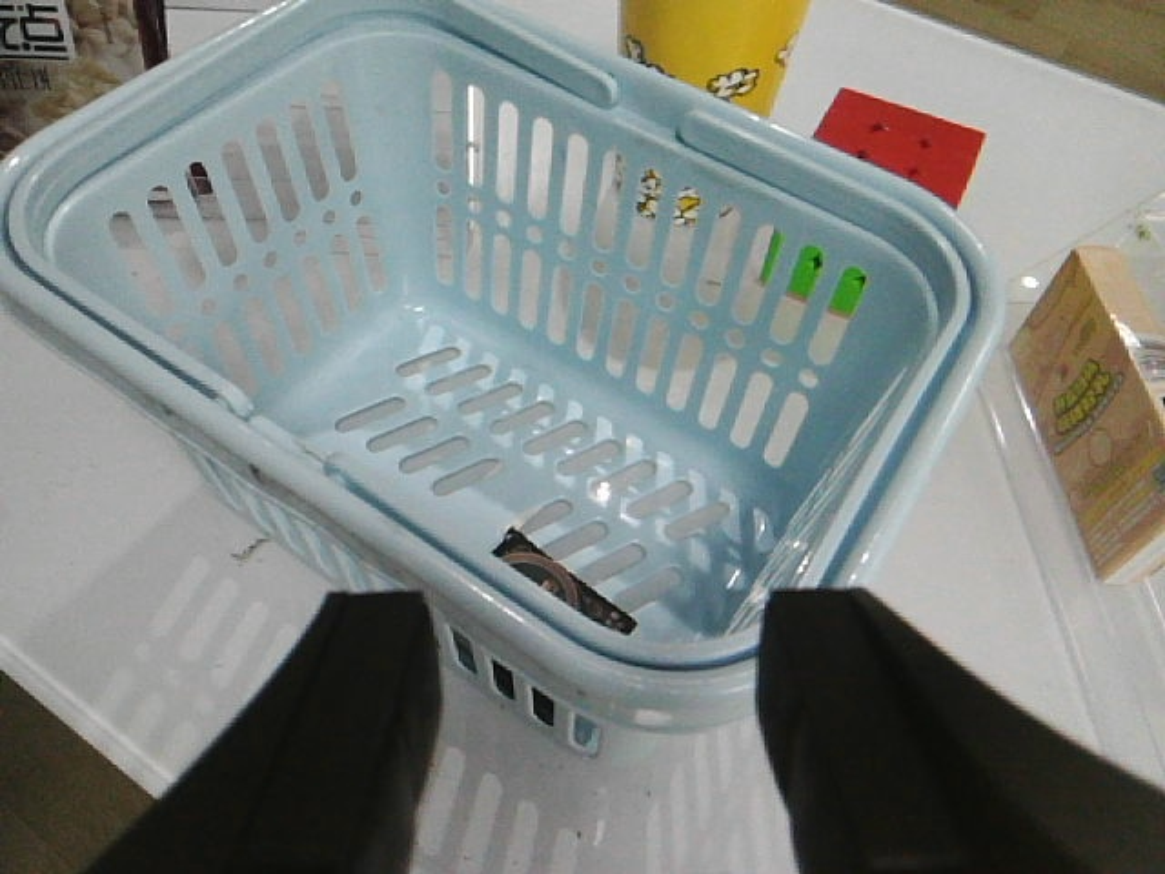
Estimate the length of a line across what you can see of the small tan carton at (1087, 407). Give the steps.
True span ≈ 15.8 cm
Endpoints: (1087, 246), (1087, 550)
Apparent span = 550 - 246 = 304 px
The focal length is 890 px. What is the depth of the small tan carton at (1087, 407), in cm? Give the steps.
Depth = focal length · true span / apparent span = 890 · 15.8 / 304 = 46.3 cm
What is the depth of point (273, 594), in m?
0.42
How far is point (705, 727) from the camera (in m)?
0.23
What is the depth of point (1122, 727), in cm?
41.3
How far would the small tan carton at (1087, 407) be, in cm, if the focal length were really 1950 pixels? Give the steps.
Depth = focal length · true span / apparent span = 1950 · 15.8 / 304 = 101.3 cm
